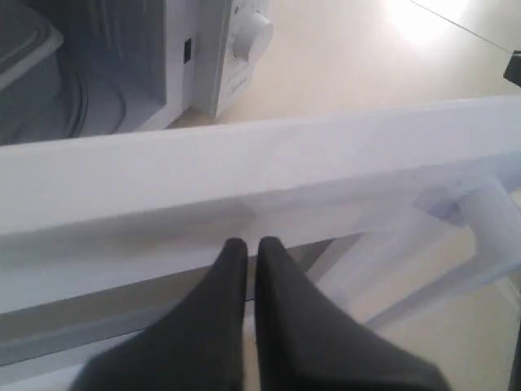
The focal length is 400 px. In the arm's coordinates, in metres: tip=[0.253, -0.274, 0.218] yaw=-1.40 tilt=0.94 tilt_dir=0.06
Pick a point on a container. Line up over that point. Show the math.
Container: at (20, 41)
Going straight down, the gripper lands at: (214, 379)
Error right in the picture ≈ -0.153 m
Error up in the picture ≈ 0.189 m
Picture right, in the arm's axes = (cos(yaw), sin(yaw)) = (cos(-1.40), sin(-1.40)) = (0.170, -0.985)
Picture up, in the arm's axes = (-sin(yaw), cos(yaw)) = (0.985, 0.170)
Move = error right × picture right + error up × picture up = -0.153 × (0.170, -0.985) + 0.189 × (0.985, 0.170) = (0.160, 0.183) m
Target = tip + move = (0.253, -0.274) + (0.160, 0.183) = (0.413, -0.091) m
Distance to move = √(0.160² + 0.183²) = 0.243 m
Lined up before the move (within 0.02 m)? 0.243 ≥ 0.02, so no
